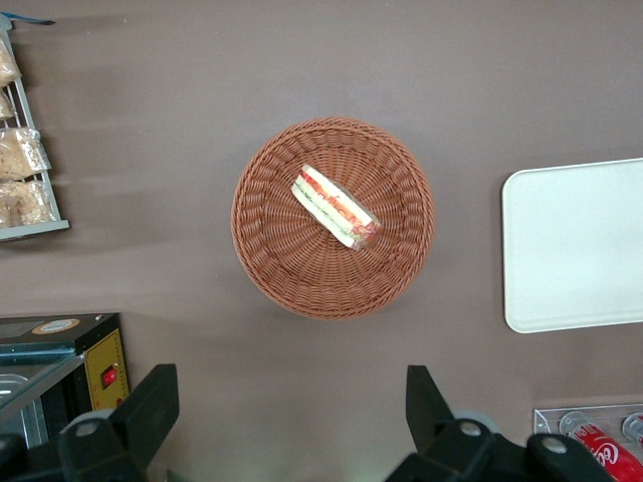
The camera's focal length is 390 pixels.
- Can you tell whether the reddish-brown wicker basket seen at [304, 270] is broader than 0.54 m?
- no
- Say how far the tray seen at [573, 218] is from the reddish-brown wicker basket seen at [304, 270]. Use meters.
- Roughly 0.432 m.
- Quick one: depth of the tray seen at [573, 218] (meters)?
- 0.612 m from the camera.
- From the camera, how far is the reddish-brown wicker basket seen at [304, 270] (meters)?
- About 0.619 m.
